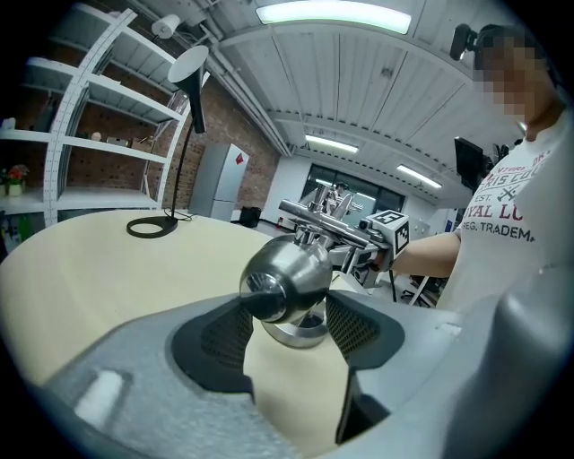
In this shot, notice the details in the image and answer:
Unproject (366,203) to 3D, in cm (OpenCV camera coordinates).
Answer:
(261.6, -84.0, 407.3)

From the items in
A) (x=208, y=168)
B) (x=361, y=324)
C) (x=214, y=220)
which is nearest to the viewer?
(x=361, y=324)

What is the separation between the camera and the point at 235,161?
1.801m

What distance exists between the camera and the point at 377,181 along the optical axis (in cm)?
375.9

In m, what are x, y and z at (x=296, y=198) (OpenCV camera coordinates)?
(0.296, -0.992, 4.416)

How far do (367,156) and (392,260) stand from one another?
3944 millimetres

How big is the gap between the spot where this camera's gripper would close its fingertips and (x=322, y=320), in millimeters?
174

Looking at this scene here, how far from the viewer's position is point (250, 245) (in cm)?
55.2

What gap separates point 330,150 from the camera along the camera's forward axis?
3547mm

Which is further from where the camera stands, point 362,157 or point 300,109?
point 362,157

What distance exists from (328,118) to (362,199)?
281.5cm

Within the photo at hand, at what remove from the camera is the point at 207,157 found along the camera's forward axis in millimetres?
1675

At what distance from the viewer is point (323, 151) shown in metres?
3.830

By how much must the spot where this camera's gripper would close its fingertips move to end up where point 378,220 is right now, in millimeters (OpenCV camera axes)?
(177, -68, 136)

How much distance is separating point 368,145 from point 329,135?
0.940m

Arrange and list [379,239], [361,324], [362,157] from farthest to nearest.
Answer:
1. [362,157]
2. [379,239]
3. [361,324]

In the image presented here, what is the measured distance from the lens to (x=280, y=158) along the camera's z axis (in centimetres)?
437.7

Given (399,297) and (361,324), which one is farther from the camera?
(399,297)

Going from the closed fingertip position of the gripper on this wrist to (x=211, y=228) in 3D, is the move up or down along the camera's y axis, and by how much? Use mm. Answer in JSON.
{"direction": "up", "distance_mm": 54}

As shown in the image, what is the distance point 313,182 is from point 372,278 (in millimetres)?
4458

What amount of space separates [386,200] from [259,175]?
414.2 centimetres

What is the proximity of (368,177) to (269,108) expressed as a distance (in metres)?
3.456

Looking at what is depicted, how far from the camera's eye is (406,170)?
2.173 meters

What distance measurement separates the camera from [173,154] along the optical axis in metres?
1.332

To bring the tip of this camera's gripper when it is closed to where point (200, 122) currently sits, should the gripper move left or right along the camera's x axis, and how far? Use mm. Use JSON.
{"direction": "left", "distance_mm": 329}

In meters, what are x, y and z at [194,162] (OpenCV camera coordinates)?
(-1.402, -0.989, 1.676)

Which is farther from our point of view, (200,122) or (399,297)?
(399,297)
